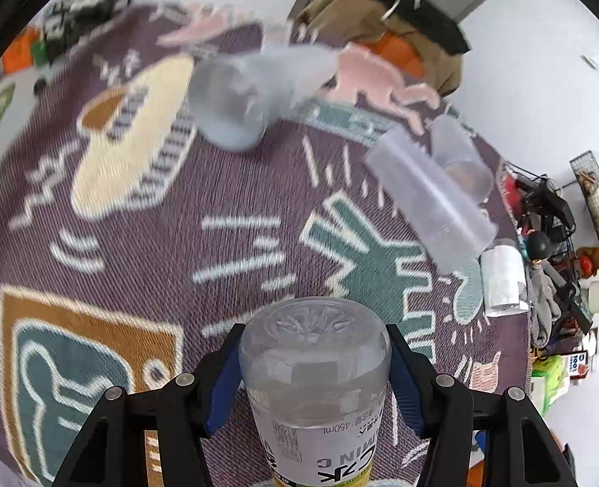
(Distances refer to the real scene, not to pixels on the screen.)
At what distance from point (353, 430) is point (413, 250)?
0.759 feet

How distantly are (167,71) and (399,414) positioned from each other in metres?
0.448

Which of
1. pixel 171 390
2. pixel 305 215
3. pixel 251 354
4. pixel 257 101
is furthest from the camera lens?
pixel 305 215

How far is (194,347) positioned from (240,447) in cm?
8.5

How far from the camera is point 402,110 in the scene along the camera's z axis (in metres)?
0.367

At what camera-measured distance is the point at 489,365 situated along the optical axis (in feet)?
0.849

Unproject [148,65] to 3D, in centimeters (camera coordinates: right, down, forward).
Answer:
(-18.4, -21.6, 21.9)

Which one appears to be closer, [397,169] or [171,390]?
[171,390]

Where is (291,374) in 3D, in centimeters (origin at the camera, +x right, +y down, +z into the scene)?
(-0.3, 4.1, 7.4)

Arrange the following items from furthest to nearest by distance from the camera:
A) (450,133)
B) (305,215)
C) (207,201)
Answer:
1. (450,133)
2. (305,215)
3. (207,201)

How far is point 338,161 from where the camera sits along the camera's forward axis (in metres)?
0.268

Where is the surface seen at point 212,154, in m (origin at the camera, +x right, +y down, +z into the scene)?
(-0.078, -0.081, 0.216)

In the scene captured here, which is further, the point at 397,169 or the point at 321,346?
the point at 397,169

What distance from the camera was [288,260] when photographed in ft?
0.692

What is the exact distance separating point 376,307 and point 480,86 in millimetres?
1332

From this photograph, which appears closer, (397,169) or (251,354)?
(251,354)

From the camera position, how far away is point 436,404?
0.194 feet

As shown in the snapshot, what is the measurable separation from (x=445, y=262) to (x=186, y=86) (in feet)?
1.108

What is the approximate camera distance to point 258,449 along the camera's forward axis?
151 mm

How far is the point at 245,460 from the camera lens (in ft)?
0.471

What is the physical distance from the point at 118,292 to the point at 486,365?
0.415m

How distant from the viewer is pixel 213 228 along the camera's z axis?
7.71 inches

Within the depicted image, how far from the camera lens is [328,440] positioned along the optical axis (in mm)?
72
